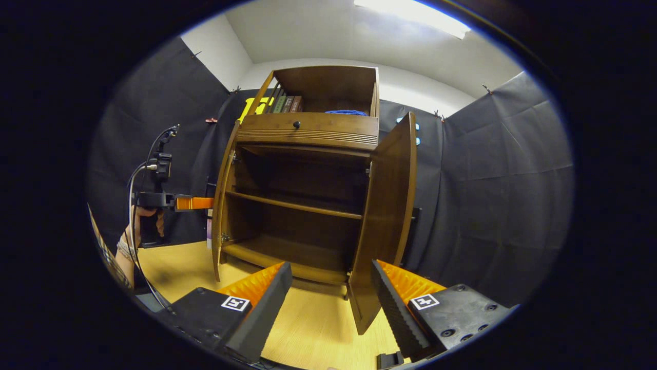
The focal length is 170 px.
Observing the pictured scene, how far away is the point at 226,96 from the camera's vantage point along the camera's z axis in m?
1.043

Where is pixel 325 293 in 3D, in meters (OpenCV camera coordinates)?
(-0.019, 0.518, 0.586)

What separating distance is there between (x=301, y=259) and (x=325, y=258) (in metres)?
0.130

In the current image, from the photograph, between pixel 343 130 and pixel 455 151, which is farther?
pixel 455 151

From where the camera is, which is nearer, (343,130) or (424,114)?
(343,130)

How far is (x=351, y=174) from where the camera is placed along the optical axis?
2.849 ft

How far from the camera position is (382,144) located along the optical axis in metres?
0.386

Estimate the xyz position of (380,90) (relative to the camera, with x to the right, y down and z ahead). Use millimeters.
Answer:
(521, -1137, 1351)

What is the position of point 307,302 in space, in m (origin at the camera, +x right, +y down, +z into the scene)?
(-0.088, 0.506, 0.498)

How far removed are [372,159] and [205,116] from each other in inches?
50.10

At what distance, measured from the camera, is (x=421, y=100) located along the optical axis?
4.419 feet

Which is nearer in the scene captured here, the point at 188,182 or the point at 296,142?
the point at 296,142

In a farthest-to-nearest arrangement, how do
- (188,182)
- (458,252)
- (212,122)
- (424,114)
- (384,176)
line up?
(424,114) → (212,122) → (188,182) → (458,252) → (384,176)

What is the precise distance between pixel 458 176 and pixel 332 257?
0.991m

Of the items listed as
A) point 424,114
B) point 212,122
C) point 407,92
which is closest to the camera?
point 212,122

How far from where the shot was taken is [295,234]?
3.003 feet

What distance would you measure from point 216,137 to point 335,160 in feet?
3.276

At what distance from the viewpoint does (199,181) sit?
37.00 inches

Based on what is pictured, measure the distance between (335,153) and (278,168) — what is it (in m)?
0.465

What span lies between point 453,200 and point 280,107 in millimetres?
1282

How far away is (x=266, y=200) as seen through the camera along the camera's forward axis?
0.554 m

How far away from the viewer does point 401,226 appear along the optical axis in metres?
0.213

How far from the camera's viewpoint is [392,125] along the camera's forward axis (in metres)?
1.107
